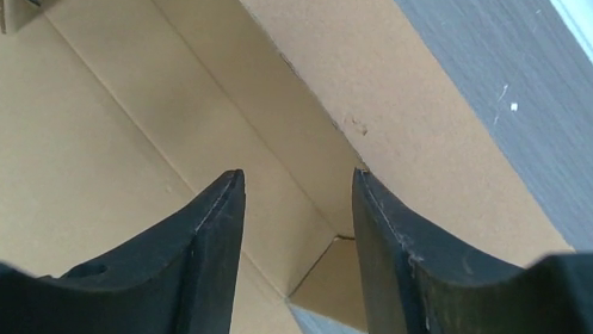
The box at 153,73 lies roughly 196mm from the fingertips.
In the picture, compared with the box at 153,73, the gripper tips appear lower.
